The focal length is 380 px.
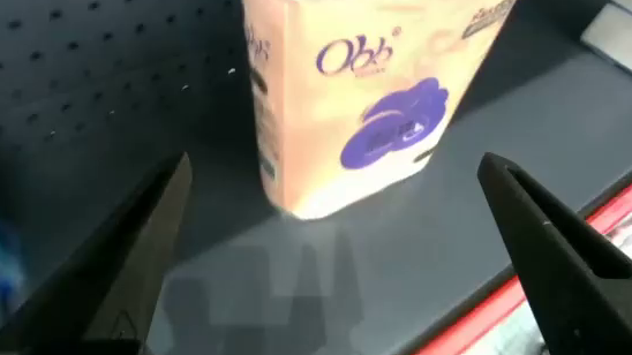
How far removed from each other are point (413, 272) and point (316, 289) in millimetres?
75

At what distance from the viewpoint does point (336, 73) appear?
0.187 m

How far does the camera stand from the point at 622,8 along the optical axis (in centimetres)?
42.5

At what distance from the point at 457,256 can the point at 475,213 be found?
0.047 m

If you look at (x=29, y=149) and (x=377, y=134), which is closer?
(x=377, y=134)

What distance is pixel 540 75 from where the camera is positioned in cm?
43.8

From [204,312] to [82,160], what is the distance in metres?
0.183

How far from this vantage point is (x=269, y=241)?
29.6 centimetres

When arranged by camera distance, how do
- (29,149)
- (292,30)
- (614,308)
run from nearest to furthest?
(614,308) < (292,30) < (29,149)

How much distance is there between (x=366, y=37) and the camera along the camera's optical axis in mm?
175

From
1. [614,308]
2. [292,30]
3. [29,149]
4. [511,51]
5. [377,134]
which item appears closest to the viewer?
[614,308]

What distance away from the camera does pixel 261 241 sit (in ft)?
0.970

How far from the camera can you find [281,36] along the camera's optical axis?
172mm

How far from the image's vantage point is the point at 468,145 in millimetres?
367

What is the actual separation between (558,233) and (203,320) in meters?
0.232

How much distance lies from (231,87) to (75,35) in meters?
0.145

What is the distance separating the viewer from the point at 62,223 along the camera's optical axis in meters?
0.294

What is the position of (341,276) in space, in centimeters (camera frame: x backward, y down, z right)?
(-28.3, 7.4, 1.9)

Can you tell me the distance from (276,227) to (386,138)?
0.373ft

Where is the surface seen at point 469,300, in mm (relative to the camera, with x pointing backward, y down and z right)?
(-277, 90, 113)

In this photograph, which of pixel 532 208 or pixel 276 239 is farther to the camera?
pixel 276 239

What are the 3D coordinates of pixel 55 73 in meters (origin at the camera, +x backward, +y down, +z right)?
(-0.285, -0.081, -0.201)

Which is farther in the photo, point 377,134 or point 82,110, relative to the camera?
point 82,110
